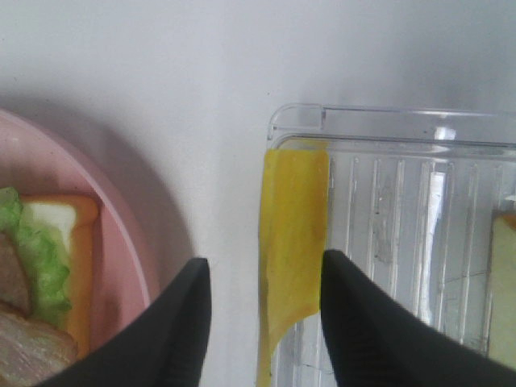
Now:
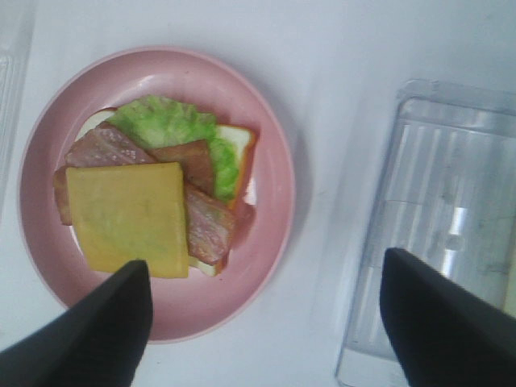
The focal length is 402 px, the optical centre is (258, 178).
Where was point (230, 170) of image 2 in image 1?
[56, 268]
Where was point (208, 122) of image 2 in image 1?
[10, 200]
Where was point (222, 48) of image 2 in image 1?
[33, 80]
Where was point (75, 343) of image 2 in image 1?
on the gripper
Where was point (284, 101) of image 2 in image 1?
[134, 146]
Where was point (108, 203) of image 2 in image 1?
out of view
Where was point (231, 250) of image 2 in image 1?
hidden
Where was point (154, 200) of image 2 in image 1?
out of view
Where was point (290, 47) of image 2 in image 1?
[129, 65]
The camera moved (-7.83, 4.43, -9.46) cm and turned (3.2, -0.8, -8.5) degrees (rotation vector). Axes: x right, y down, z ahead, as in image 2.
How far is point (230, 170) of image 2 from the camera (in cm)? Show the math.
Same point in image 1: (56, 268)
Lens distortion: small
Without the rotation = (56, 268) rotated by (-3.2, 0.8, 8.5) degrees = (48, 260)
Disparity in x = 48 − 230 = -182 px
Pixels from centre = 48 − 258 = -210 px
Depth = (focal length × move right − pixels from centre × move ahead) ÷ disparity = (402 × (-7.83) − (-210) × (-9.46)) ÷ (-182) = (-3147.66 − 1986.6) ÷ (-182) = -5134.26 ÷ (-182) = 28.2 cm
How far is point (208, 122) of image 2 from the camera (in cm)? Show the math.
Same point in image 1: (10, 200)
Lens distortion: small
Without the rotation = (10, 200) rotated by (-3.2, 0.8, 8.5) degrees = (15, 186)
Disparity in x = 15 − 208 = -193 px
Pixels from centre = 15 − 258 = -243 px
Depth = (focal length × move right − pixels from centre × move ahead) ÷ disparity = (402 × (-7.83) − (-243) × (-9.46)) ÷ (-193) = (-3147.66 − 2298.78) ÷ (-193) = -5446.44 ÷ (-193) = 28.2 cm
